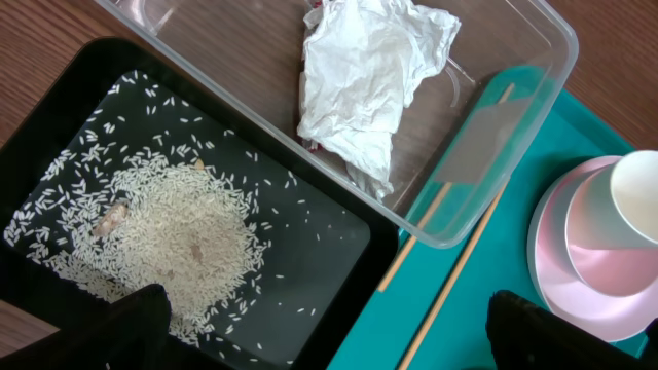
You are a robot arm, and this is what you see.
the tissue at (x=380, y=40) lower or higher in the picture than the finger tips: higher
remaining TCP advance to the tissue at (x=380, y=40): 21.0 centimeters
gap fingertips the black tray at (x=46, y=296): 25.6 centimeters
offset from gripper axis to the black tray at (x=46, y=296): left by 20.7 centimeters, then down by 10.6 centimeters
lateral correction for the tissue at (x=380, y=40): right
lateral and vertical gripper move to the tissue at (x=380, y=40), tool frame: right by 3.8 centimeters, then up by 6.0 centimeters
